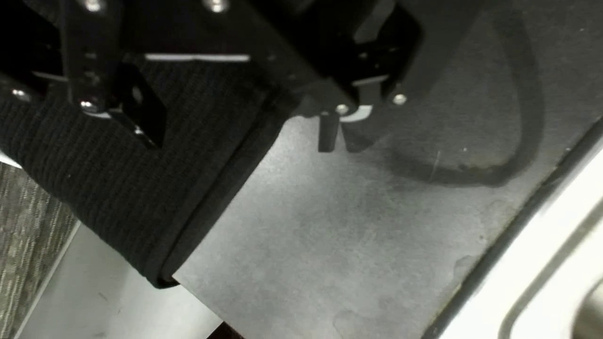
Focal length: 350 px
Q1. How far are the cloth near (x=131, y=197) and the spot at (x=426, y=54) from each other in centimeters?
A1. About 18.8 centimetres, straight-line.

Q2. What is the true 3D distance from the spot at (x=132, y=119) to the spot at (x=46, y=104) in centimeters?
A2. Roughly 12.8 centimetres in a straight line.

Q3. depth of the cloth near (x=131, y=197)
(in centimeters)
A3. Estimated at 21.1 centimetres.

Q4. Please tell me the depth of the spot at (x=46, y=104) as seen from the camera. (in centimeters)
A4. It's about 22.0 centimetres away.

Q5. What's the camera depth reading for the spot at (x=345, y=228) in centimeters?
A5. The depth is 19.0 centimetres.

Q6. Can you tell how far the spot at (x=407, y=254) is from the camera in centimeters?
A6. The spot at (x=407, y=254) sits about 18.4 centimetres away.

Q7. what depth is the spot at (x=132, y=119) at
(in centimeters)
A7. It's about 13.7 centimetres away.

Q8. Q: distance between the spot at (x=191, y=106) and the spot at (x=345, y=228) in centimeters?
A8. Estimated: 11.1 centimetres.

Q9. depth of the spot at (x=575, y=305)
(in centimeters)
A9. I'd say 16.6 centimetres.

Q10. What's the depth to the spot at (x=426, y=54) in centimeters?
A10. Close to 9.1 centimetres.

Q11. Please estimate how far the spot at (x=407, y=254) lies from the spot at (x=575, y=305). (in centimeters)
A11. The distance is about 7.9 centimetres.

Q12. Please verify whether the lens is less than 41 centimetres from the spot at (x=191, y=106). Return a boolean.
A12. True

